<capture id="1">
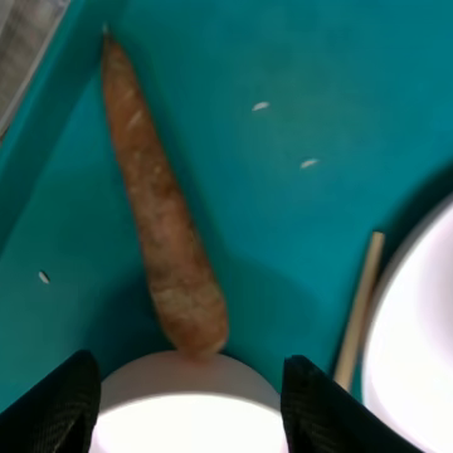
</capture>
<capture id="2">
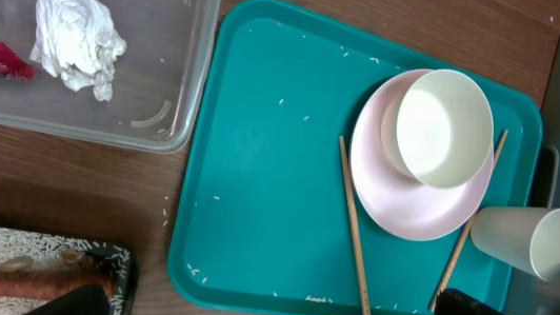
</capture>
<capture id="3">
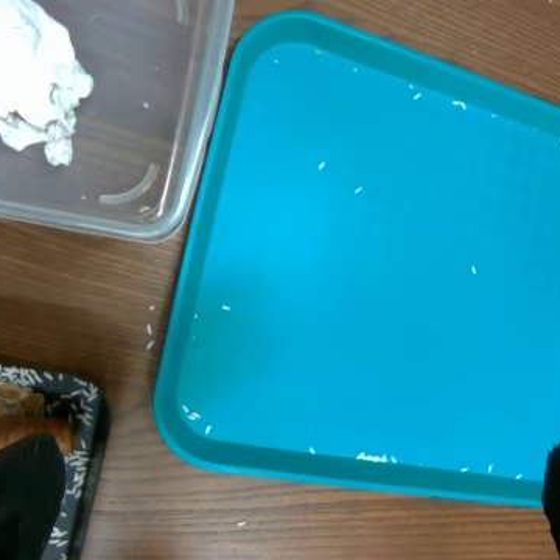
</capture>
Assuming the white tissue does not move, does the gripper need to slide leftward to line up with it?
Yes.

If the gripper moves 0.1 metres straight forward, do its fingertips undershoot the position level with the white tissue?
Yes.

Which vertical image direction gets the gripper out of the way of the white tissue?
Down.

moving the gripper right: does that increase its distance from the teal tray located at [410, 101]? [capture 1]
No.

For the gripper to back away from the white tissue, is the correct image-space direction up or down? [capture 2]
Down.

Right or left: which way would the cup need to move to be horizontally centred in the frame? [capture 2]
Left.

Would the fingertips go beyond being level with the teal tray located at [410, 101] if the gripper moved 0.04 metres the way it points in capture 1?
No.

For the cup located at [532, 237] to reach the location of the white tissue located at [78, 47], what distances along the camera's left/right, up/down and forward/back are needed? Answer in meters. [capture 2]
0.40 metres left, then 0.16 metres up, then 0.08 metres back.

